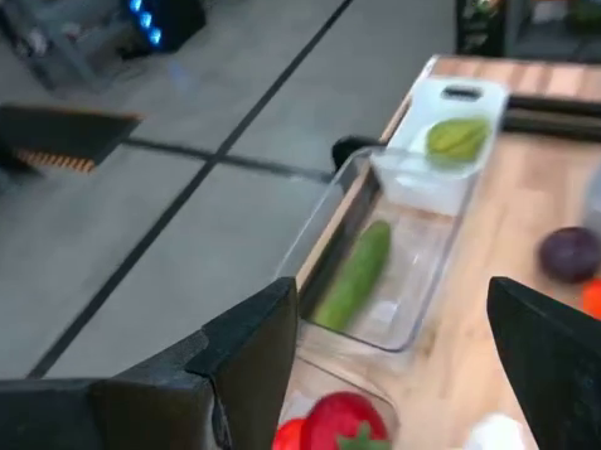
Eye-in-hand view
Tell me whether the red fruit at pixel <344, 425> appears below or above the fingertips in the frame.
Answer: Below
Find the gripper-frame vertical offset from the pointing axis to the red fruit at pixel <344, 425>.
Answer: Down: 180mm
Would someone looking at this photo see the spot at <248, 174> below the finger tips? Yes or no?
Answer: No
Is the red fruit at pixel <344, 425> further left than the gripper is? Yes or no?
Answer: Yes
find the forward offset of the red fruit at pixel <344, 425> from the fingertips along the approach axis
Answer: 131mm
